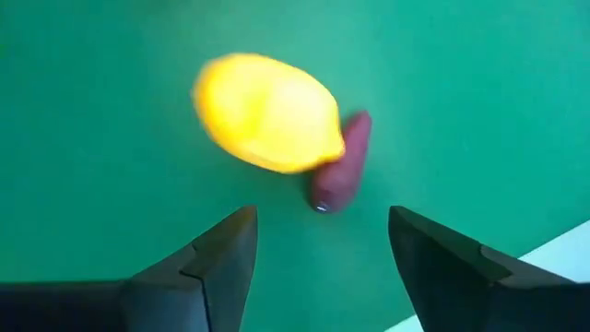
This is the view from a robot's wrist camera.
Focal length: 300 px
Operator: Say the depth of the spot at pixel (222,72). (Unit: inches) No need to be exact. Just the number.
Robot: 5
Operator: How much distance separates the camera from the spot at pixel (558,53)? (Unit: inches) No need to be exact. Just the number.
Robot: 7
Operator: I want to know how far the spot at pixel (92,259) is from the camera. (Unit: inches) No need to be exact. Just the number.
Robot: 7
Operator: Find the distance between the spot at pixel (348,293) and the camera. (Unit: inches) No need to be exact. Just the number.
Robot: 7
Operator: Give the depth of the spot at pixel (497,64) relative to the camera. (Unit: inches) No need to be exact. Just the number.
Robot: 7
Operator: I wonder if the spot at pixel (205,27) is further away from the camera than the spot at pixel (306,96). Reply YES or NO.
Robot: YES
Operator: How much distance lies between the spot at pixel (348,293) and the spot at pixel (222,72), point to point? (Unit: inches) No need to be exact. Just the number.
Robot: 5
